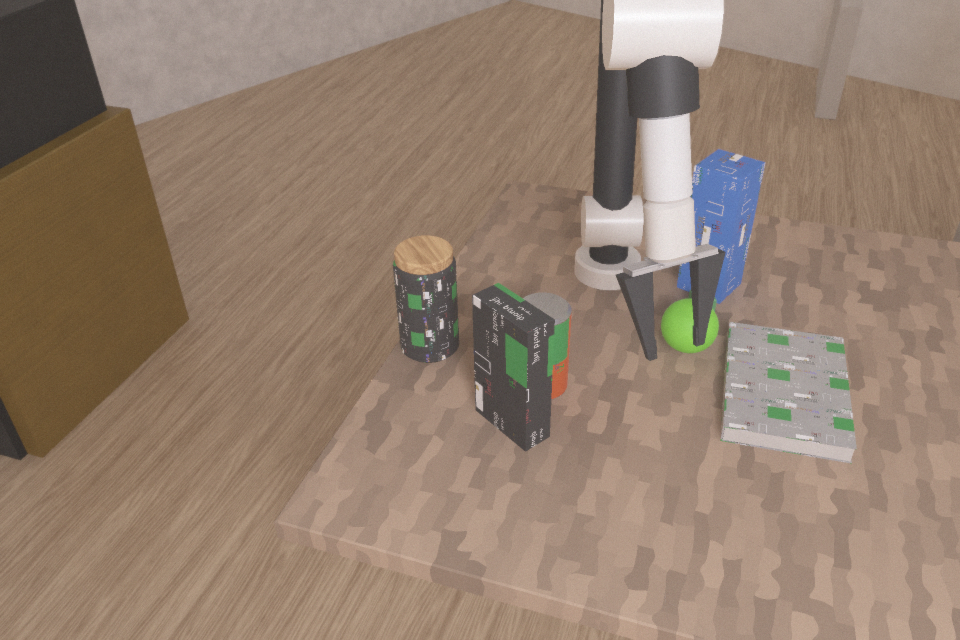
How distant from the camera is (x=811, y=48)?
4.20 m

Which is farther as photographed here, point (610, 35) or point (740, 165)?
point (740, 165)

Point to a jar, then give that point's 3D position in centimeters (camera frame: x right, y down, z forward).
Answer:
(426, 298), at (-6.6, -2.6, 101.0)

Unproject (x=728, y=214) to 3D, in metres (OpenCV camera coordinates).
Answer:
(0.329, -0.140, 1.093)

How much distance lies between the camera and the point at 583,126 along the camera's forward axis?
367.9 cm

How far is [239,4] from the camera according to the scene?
3939mm

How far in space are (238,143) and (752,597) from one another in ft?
10.75

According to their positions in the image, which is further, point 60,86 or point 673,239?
point 60,86

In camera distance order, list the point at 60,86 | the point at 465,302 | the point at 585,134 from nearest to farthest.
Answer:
the point at 465,302
the point at 60,86
the point at 585,134

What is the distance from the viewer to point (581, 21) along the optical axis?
194.62 inches

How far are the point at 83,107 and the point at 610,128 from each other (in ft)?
4.98

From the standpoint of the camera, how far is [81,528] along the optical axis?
6.188 feet

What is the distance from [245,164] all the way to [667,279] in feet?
8.53

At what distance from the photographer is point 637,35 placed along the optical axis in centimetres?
61.3

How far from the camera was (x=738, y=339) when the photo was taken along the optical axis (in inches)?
42.04

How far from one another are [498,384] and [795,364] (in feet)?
1.26

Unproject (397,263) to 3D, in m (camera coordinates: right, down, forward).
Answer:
(-0.100, -0.069, 1.004)

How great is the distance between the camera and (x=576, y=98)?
12.958ft
